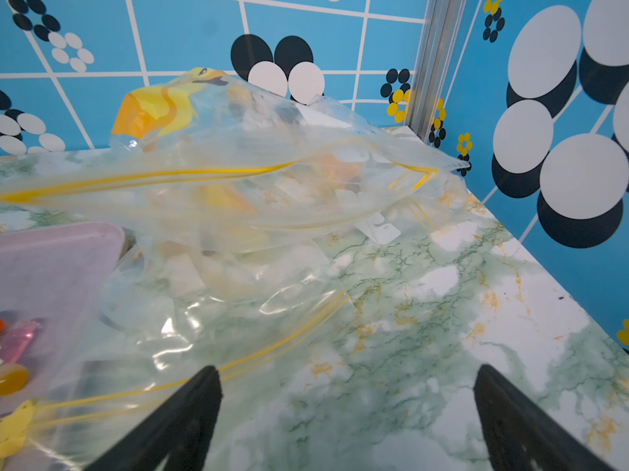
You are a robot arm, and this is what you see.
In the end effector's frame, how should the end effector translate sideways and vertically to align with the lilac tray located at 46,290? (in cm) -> Go 21.9 cm to the left and 3.6 cm down.
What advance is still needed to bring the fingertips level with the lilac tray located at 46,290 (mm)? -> 91 mm from the fingertips.
